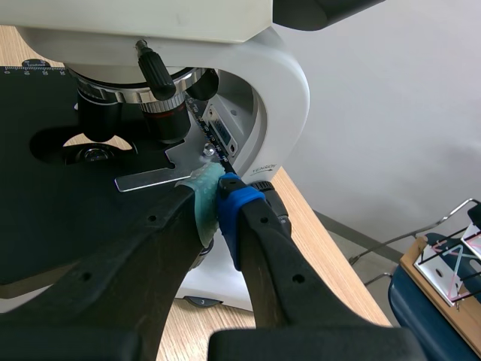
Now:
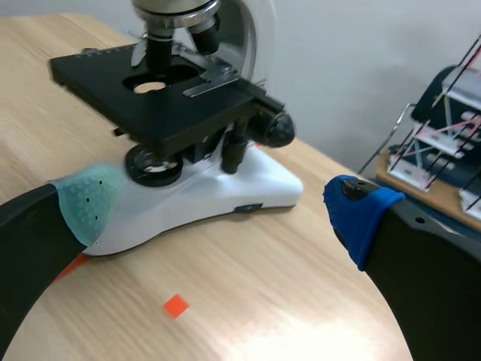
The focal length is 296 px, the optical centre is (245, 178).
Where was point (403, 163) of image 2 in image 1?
[439, 261]
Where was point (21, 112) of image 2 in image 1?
hidden
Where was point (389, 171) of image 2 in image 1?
[418, 263]
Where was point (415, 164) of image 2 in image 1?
[453, 268]
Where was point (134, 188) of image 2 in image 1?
hidden
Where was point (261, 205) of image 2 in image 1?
[222, 302]
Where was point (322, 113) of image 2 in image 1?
[371, 168]
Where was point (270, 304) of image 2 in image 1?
out of view
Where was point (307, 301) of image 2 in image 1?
out of view
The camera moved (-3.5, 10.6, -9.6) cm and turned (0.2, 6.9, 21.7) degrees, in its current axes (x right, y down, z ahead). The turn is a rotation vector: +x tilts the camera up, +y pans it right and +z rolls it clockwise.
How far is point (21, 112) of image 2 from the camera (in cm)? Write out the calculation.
Same point in image 1: hidden, so can't triangulate
Depth by eye ≈ 46.1 cm
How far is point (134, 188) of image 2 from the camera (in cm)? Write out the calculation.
Same point in image 1: hidden, so can't triangulate
Depth by eye ≈ 31.6 cm
